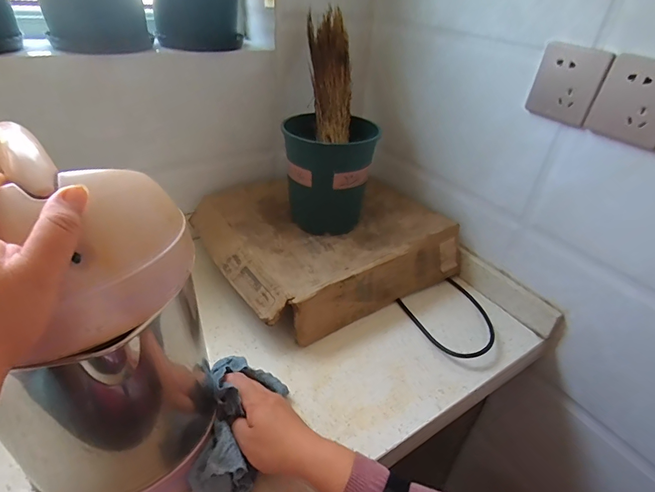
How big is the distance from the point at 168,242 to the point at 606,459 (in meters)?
0.717

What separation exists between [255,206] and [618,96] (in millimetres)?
567

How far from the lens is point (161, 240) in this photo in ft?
0.944

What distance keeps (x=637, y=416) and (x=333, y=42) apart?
730mm

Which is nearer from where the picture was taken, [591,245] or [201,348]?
[201,348]

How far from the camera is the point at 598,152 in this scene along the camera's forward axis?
1.612 ft

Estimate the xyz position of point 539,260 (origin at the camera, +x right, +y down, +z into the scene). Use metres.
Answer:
(0.334, 0.022, 0.604)

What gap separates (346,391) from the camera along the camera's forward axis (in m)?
0.517

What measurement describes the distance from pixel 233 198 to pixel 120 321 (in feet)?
1.657

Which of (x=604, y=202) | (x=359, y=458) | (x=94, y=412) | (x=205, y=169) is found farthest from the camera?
(x=205, y=169)

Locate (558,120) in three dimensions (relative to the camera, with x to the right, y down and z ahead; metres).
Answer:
(0.317, -0.172, 0.527)

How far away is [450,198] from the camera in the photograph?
0.723 metres

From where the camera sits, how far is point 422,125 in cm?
72.8

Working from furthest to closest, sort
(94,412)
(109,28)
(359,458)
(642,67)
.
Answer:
(109,28)
(642,67)
(359,458)
(94,412)

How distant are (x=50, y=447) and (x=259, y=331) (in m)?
0.293

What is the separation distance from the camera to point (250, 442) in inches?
15.00

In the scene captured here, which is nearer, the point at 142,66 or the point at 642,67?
the point at 642,67

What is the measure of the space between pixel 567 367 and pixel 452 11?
612 millimetres

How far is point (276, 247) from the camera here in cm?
65.1

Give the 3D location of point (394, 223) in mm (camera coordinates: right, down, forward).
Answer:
(126, -43, 717)

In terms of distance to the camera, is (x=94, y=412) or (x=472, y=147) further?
(x=472, y=147)

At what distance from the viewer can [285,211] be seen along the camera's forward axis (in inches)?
28.98

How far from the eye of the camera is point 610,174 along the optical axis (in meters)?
0.487
